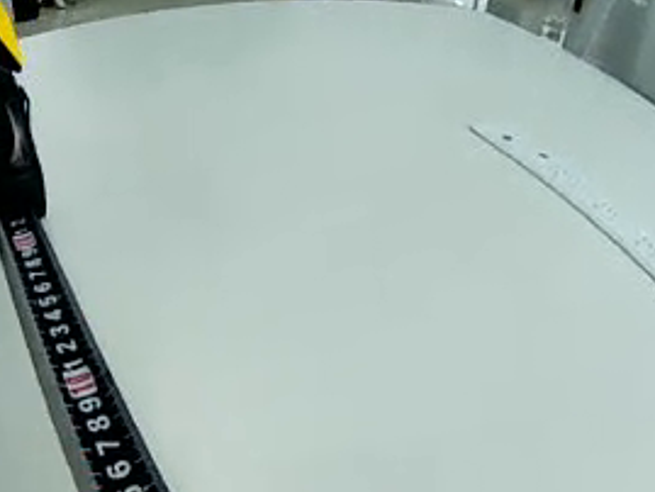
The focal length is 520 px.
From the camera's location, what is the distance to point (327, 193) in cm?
31.0

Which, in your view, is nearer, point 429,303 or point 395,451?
point 395,451

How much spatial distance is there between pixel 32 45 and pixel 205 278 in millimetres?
471

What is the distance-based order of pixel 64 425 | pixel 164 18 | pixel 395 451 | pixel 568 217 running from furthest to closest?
pixel 164 18 > pixel 568 217 > pixel 395 451 > pixel 64 425

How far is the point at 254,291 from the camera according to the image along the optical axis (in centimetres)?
23.6

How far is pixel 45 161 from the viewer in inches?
11.94

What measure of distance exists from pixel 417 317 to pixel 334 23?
0.530m

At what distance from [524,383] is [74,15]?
4.284 m

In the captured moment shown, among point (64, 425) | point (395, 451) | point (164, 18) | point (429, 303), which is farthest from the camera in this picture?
point (164, 18)

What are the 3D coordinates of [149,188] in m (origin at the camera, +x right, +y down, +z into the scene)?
(-0.101, -0.036, 0.290)

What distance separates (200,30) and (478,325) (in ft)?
1.565

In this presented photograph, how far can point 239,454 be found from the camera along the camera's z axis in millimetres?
171

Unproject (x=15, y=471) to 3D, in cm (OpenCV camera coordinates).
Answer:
(-10.8, 7.8, 14.5)

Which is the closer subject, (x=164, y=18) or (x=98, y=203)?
(x=98, y=203)

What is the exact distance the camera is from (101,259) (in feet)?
0.776

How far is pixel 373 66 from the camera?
521mm

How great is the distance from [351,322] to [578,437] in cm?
12.0

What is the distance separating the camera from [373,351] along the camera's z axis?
0.727 ft

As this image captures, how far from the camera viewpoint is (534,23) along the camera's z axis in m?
5.057

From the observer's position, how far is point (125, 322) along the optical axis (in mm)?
209

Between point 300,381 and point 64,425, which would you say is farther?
point 300,381

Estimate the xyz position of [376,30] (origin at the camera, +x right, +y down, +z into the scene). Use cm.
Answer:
(8.0, -28.9, 65.7)

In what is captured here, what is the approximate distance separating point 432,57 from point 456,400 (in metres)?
0.493
